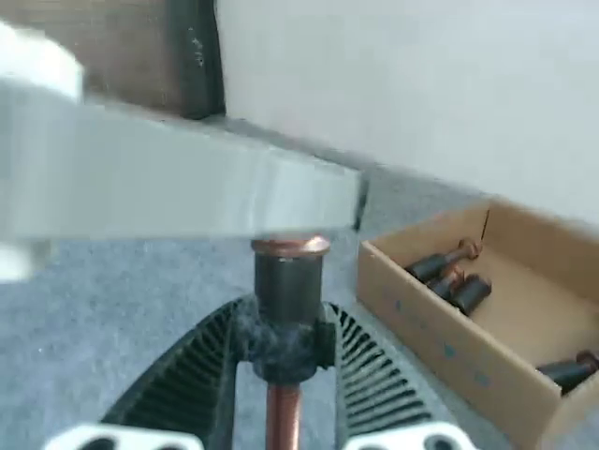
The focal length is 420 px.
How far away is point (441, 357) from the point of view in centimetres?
25.5

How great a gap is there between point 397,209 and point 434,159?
0.10 meters

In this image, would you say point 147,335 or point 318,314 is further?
point 147,335

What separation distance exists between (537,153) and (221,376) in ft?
1.43

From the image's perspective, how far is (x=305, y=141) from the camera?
0.66 meters

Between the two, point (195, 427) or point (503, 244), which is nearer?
point (195, 427)

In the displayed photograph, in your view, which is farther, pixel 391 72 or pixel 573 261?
pixel 391 72

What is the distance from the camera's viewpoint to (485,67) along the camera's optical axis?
1.434 feet

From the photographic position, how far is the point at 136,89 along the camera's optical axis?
65.8 centimetres

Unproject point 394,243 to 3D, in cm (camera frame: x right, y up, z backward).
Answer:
(6.4, -1.4, -32.3)

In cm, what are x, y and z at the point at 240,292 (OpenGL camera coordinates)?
(-5.7, -5.4, -34.0)

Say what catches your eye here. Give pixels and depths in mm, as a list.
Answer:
- copper bolt [289,246]: 107 mm
- dark sleeve [287,282]: 106 mm

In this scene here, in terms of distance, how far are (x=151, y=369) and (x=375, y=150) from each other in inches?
20.46

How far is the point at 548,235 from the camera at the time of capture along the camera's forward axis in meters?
0.33

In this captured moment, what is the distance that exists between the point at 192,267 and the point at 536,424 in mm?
277

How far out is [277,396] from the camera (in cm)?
11.3

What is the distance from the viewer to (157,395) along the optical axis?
0.275 ft

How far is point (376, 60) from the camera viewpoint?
52.3cm
